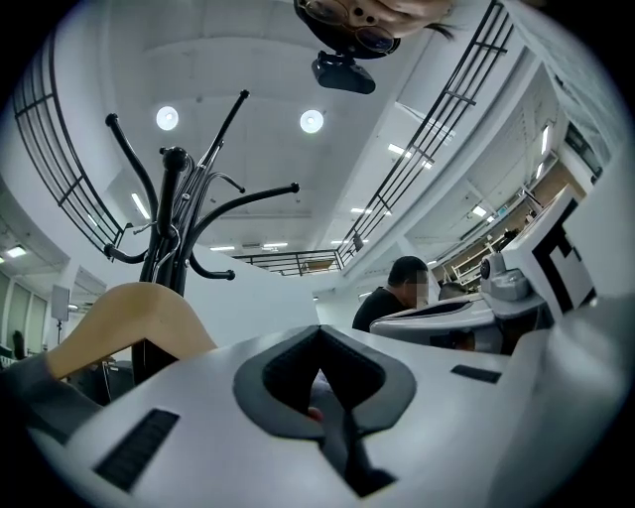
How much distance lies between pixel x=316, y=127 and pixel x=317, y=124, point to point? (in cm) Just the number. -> 8
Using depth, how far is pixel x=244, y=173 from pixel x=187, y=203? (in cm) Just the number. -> 495
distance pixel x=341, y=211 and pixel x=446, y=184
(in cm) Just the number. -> 355
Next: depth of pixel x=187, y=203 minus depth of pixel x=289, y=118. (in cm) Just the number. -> -277
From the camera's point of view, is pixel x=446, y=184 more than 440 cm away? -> no
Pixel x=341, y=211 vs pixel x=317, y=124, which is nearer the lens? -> pixel x=317, y=124
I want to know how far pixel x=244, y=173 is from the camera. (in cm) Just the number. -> 401
